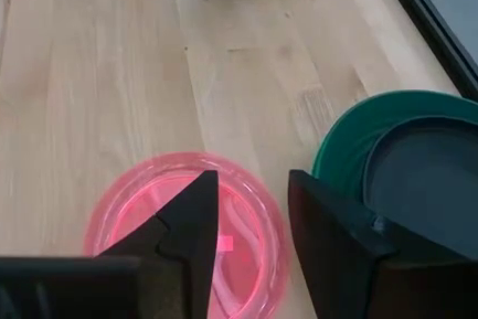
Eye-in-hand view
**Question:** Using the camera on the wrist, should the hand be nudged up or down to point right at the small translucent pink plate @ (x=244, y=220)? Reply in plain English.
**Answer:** Looks like down.

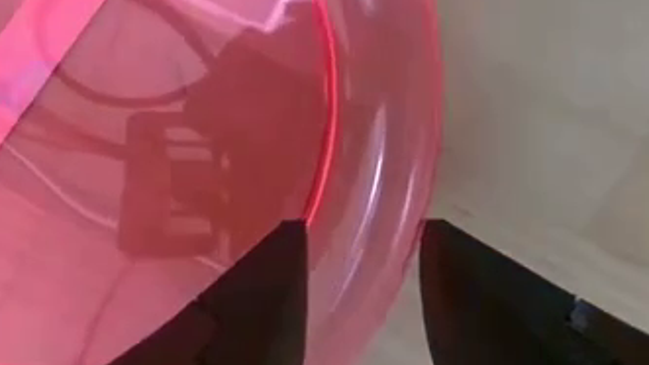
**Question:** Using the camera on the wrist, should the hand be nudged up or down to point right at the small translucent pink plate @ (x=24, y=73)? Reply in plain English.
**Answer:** Looks like up.

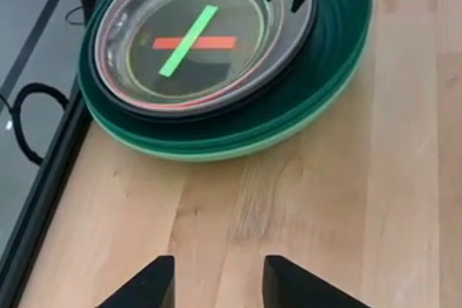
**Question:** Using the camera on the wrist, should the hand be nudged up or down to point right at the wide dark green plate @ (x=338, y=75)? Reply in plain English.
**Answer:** Looks like up.

